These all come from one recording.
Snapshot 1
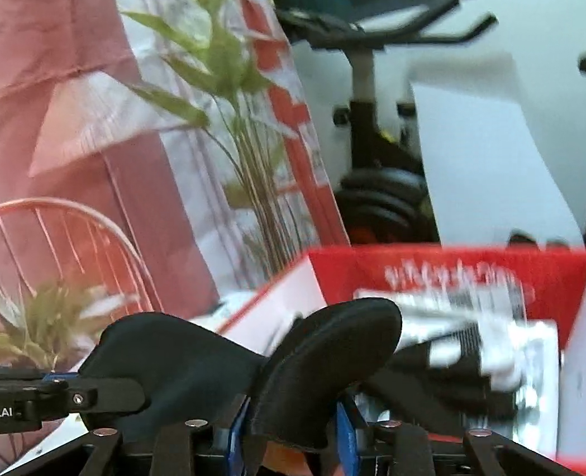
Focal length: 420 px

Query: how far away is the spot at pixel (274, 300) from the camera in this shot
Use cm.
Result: 41 centimeters
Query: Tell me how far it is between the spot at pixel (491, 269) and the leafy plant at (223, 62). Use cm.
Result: 62 centimeters
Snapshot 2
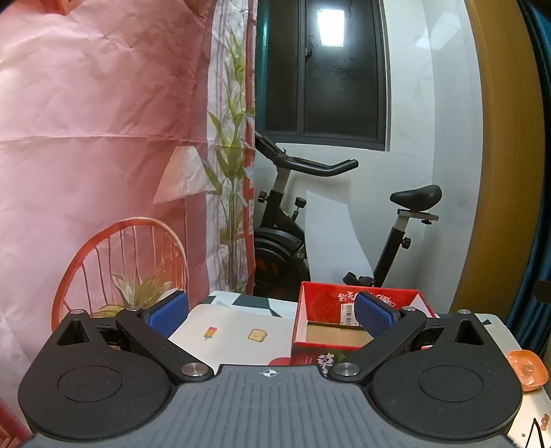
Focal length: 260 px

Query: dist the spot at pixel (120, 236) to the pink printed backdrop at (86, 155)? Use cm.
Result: 15 centimeters
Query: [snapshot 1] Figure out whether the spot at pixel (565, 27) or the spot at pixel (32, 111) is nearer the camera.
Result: the spot at pixel (32, 111)
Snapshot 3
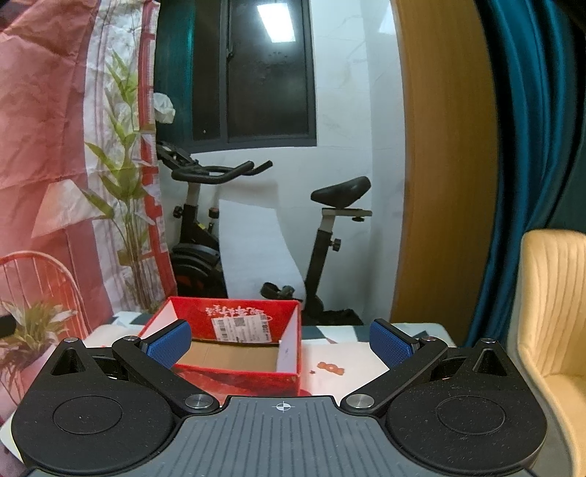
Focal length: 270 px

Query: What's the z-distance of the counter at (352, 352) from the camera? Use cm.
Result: 60 centimeters
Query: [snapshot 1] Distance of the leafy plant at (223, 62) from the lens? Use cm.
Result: 75 centimeters
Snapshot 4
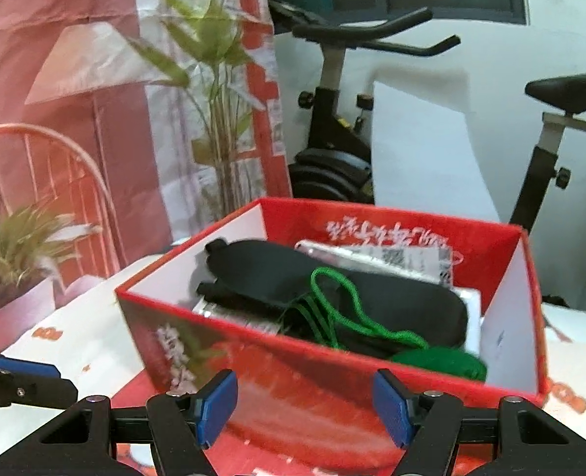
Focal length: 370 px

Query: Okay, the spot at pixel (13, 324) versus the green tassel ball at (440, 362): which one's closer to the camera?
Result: the green tassel ball at (440, 362)
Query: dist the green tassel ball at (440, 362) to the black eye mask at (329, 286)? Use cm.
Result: 11 centimeters
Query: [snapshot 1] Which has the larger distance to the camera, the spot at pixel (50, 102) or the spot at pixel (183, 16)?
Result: the spot at pixel (183, 16)
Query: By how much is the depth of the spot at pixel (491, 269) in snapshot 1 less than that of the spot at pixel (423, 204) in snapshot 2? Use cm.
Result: 59 centimeters
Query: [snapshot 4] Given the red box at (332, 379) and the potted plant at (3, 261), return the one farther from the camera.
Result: the potted plant
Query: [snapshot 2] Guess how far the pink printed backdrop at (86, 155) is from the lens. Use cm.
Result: 29 centimeters
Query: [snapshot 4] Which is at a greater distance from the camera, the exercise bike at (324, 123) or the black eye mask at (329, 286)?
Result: the exercise bike
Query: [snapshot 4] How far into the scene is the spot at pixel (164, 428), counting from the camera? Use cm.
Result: 7 centimeters
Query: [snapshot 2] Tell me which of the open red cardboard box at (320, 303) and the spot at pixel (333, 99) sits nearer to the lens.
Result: the open red cardboard box at (320, 303)
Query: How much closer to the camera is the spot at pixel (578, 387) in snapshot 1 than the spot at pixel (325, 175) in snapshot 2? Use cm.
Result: 64 centimeters
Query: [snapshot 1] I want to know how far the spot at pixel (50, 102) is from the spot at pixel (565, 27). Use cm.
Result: 113 centimeters
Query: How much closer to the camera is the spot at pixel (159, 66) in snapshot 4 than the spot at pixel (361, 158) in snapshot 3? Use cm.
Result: 64 centimeters
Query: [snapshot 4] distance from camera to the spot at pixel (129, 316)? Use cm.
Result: 27 centimeters
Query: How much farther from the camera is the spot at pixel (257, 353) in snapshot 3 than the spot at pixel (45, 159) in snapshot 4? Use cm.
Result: 15 centimeters
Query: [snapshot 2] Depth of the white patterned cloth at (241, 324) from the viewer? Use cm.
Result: 64 centimeters
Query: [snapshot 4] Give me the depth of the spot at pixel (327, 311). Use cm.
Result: 26 centimeters
